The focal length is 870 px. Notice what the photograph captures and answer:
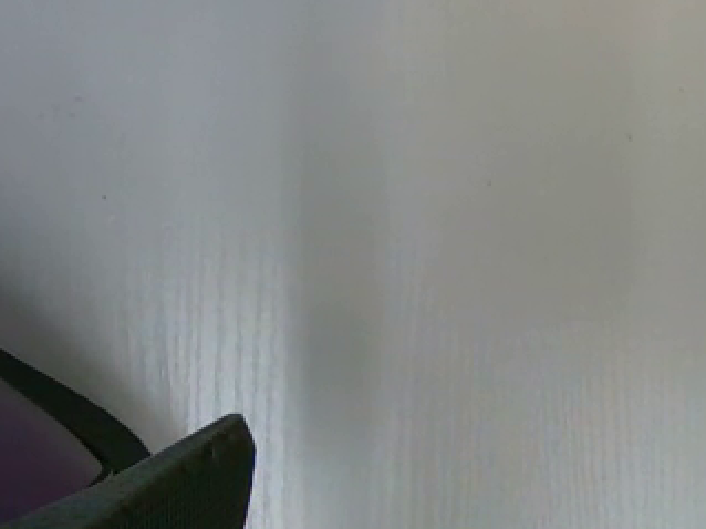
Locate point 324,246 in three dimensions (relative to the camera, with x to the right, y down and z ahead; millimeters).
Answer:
(-9, -6, 297)

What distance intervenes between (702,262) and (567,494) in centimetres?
9.6

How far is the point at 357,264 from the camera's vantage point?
11.67 inches

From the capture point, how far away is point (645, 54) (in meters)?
0.301

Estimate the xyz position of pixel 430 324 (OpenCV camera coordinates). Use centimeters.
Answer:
(2.7, 2.0, 29.5)

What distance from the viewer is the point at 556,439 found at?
293 mm

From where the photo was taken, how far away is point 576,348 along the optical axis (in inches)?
11.60

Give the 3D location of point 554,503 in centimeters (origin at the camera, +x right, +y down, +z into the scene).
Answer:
(7.0, 8.3, 29.2)

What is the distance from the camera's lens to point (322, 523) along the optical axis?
29.2 centimetres

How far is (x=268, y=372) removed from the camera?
29.5 cm

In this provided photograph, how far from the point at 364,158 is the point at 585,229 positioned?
8.0cm

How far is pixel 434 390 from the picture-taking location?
294mm

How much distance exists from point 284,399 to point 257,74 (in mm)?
108

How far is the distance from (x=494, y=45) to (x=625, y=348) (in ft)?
0.377

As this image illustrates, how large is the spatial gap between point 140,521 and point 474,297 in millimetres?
201

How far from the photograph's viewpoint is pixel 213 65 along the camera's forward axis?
30.1cm

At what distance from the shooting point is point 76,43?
30.1cm

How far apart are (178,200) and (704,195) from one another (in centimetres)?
18.1
